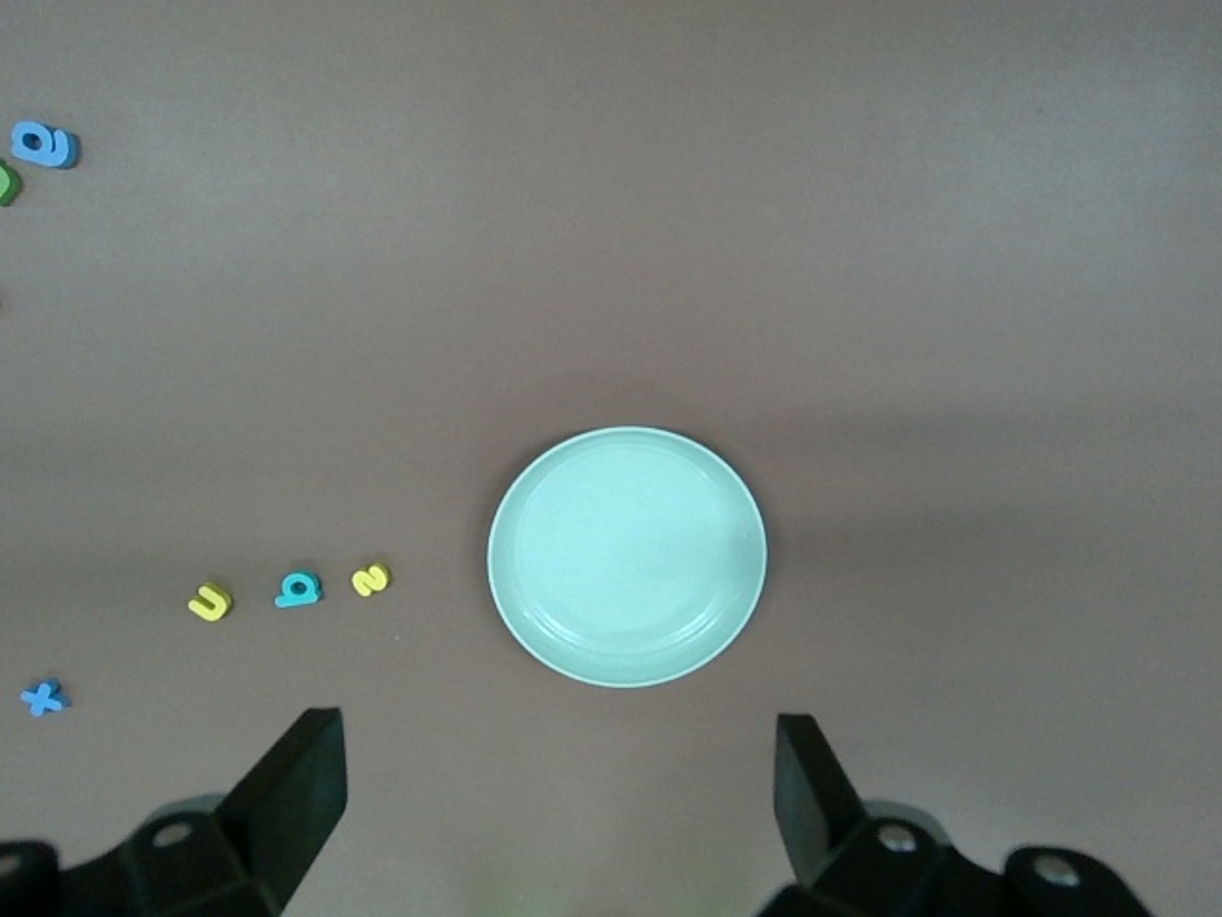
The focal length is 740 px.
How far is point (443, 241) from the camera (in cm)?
49.0
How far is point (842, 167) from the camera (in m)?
0.486
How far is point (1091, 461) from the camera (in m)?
0.544
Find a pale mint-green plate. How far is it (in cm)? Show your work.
Position in the image: (625, 545)
Edges: (507, 496), (750, 618)
Apparent size = √((750 − 507)² + (618 − 496)²) = 272 px
True size ≈ 19.6 cm
Depth = focal length × true size / apparent size = 740 × 19.6 / 272 = 53.3 cm
